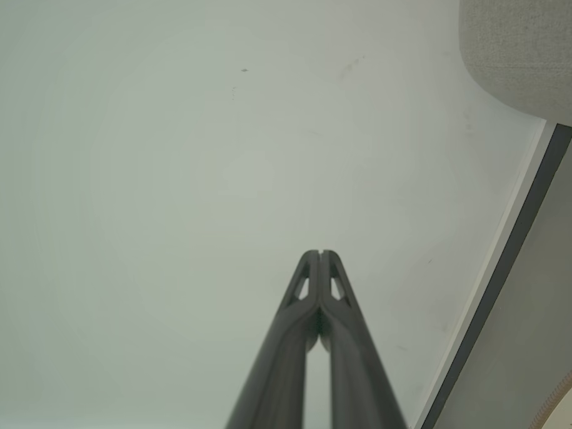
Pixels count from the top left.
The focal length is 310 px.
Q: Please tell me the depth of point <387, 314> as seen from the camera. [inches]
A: 27.3 in
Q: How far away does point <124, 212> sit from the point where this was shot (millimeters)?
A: 626 mm
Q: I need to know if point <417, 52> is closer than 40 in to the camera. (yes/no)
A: yes
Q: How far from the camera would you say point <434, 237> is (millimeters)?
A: 605 mm
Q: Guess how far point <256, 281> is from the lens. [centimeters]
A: 67.7 cm
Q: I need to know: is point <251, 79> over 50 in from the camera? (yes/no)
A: no
